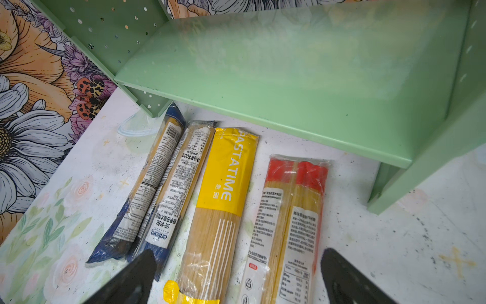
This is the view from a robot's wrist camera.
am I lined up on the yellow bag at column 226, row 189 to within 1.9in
Nope
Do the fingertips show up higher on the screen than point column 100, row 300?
Yep.
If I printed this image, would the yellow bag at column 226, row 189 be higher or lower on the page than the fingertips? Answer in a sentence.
In the image, the yellow bag at column 226, row 189 appears higher than the fingertips.
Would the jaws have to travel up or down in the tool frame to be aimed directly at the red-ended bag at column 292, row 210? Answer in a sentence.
In the tool frame, pointing straight at the red-ended bag at column 292, row 210 requires the gripper to move down.
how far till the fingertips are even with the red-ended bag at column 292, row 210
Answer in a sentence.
Only counting the approach direction, the red-ended bag at column 292, row 210 is forward of the fingertip plane by 4.1in.
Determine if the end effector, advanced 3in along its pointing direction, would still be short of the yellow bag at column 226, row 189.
Yep
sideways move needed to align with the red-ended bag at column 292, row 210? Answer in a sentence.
To be in line with the red-ended bag at column 292, row 210, the fingertips should slide 2.8in right.
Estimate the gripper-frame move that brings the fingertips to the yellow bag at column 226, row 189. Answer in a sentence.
In the end effector's frame, the offset from the fingertips to the yellow bag at column 226, row 189 is 0.6in left, 2.6in down and 6.1in forward.
